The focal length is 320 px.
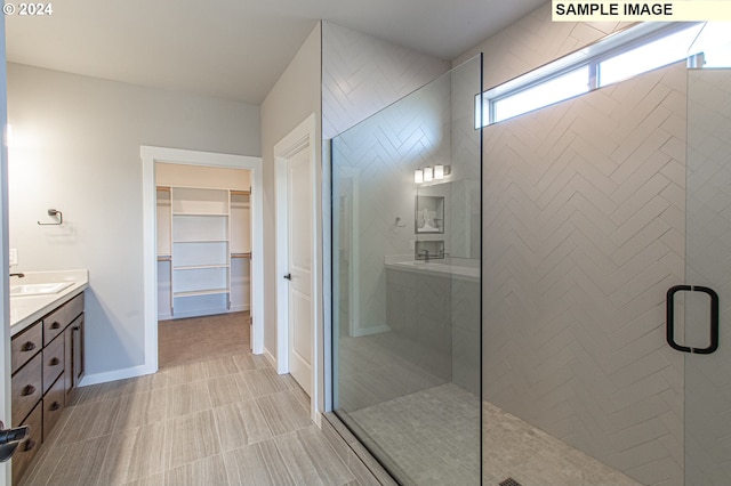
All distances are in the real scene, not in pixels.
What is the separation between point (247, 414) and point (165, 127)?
2.85 m

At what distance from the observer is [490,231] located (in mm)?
2537

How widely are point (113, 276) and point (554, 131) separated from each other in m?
3.92

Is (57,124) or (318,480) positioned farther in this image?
(57,124)

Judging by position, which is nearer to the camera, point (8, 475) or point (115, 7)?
point (8, 475)

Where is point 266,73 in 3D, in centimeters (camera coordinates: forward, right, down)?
(295, -91, -157)

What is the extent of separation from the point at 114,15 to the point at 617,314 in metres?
3.66

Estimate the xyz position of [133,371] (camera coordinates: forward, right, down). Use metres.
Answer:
(3.09, -2.25, 1.25)

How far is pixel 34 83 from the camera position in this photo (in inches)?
108

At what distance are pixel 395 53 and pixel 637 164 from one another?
184 cm

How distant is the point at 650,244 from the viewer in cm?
167

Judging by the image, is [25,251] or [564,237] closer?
[564,237]

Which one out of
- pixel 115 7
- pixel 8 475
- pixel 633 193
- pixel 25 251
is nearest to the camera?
pixel 8 475

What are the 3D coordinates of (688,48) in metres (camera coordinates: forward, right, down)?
(1.57, 1.59, -0.96)

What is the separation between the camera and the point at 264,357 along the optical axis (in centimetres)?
356

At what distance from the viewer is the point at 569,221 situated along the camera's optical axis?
2.03 meters

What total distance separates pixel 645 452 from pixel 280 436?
7.00ft

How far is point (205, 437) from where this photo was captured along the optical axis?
2176mm

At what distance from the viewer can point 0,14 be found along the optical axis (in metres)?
0.64

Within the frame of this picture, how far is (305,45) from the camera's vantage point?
246cm

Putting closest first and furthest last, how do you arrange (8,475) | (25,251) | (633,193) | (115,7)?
(8,475) < (633,193) < (115,7) < (25,251)

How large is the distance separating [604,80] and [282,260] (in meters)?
2.84

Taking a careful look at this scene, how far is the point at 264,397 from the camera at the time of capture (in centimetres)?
271
